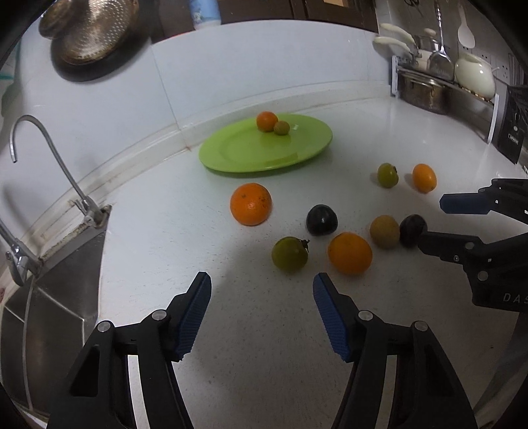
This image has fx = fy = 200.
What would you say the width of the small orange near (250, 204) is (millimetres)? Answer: approximately 39 mm
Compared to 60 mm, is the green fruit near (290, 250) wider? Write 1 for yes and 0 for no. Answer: 0
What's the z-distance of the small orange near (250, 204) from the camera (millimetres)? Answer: approximately 180 mm
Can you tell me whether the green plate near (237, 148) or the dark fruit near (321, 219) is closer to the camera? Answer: the dark fruit
